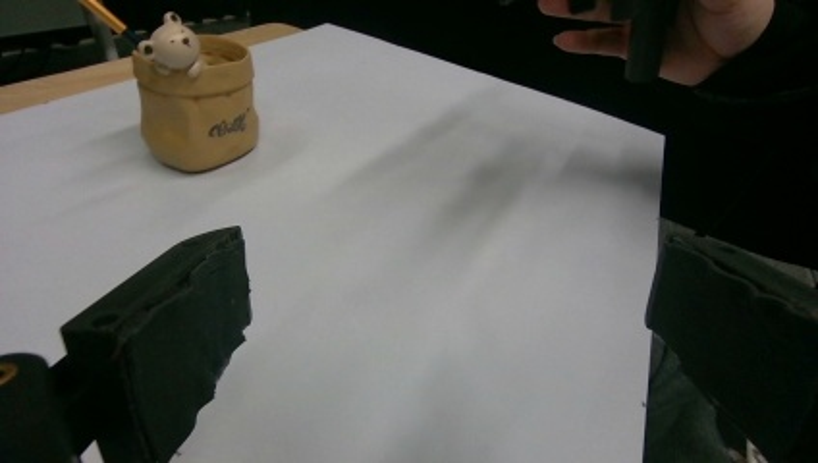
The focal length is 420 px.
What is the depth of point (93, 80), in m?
0.443
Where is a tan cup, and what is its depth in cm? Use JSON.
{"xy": [199, 118], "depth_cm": 29.0}
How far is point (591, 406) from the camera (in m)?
0.219
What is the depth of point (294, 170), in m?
0.338
